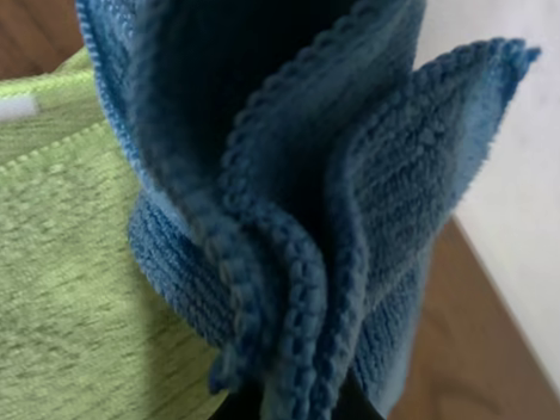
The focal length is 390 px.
1. Less than 30 inches from the camera: is that where the spot at pixel (438, 242) is? Write 1 for yes and 0 for no.
1
2. I want the one farther from the camera, the spot at pixel (32, 295) or the spot at pixel (416, 377).
spot at pixel (416, 377)
3. Measure the spot at pixel (496, 328) to the spot at pixel (416, 377), straight line. [inches] Just the number.
4.2
